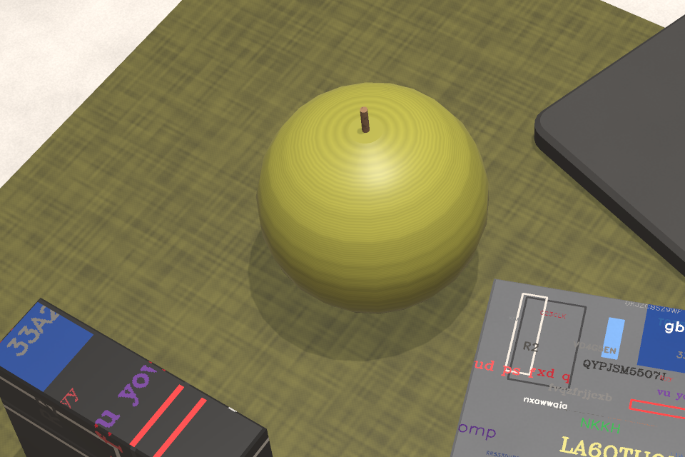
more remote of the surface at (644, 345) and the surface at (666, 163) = surface at (666, 163)
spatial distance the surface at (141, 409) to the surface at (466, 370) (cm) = 13.1
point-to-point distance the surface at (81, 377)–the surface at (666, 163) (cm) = 23.1
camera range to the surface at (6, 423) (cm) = 61.1
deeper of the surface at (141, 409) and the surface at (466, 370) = surface at (466, 370)
